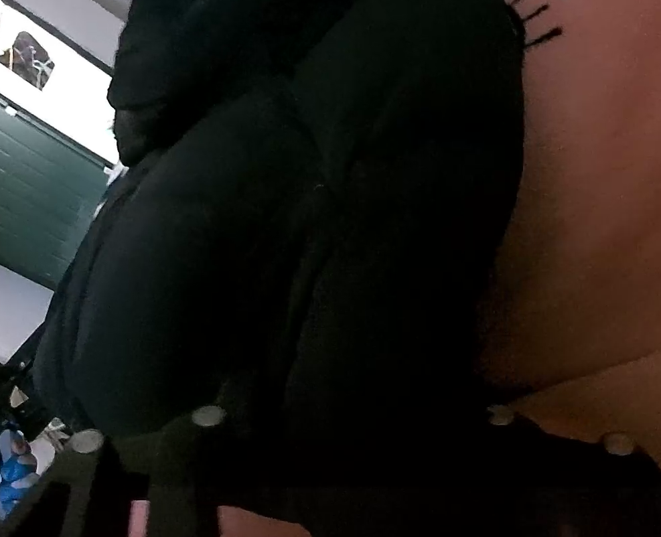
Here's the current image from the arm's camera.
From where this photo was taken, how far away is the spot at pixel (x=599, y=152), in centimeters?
9.3 cm
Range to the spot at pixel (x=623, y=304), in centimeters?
8.6 cm
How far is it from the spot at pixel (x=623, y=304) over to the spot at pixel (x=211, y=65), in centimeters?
23.1 cm
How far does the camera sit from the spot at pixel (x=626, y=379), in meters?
0.082 m
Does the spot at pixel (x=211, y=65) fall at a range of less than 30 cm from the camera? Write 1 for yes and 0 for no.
1
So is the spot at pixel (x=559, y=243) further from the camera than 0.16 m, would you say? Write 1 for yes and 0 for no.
0
